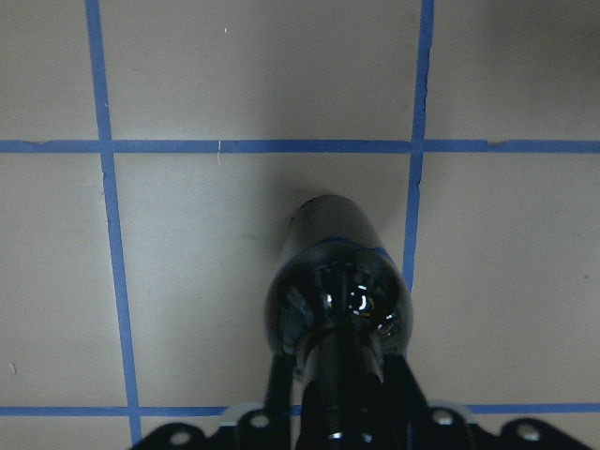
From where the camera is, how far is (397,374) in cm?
14.1

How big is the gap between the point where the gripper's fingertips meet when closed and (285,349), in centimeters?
3.6

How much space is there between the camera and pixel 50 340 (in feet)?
1.23

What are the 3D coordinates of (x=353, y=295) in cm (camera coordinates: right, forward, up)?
(2.1, 18.3, -3.0)

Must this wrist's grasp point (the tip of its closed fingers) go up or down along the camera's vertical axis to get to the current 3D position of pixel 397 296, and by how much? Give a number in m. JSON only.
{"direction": "up", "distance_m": 0.026}

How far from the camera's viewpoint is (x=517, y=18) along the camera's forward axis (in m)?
0.31

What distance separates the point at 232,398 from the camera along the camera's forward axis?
391 mm

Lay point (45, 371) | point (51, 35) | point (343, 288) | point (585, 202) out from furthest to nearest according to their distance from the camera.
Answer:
point (45, 371) → point (585, 202) → point (51, 35) → point (343, 288)

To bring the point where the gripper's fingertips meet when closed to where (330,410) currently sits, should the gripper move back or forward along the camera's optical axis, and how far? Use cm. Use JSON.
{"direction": "back", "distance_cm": 3.4}

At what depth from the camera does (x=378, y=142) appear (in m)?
0.33

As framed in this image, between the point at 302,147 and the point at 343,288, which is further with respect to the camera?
the point at 302,147

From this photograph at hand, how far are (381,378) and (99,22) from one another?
0.31 m

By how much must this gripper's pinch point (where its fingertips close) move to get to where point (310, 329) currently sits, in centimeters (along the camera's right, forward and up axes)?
(-0.9, 1.9, 1.5)

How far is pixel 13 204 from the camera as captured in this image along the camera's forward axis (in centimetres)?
34.4

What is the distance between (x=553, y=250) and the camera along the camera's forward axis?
1.172 ft

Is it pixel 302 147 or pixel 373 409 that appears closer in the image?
pixel 373 409

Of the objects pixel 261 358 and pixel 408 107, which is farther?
pixel 261 358

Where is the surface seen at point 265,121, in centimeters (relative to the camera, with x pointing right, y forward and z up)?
(-2.9, 32.9, 7.8)

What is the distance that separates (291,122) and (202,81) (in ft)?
0.24

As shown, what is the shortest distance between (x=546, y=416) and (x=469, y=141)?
0.880ft

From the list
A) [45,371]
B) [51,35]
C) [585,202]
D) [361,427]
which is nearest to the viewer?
[361,427]

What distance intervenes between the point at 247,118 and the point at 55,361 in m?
0.27

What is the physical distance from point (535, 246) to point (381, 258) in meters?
0.22

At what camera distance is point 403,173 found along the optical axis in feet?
1.11

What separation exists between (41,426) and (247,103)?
1.142ft

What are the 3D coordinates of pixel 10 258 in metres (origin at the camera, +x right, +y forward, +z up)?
(-0.241, 0.355, -0.028)

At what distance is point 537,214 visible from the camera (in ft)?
1.15
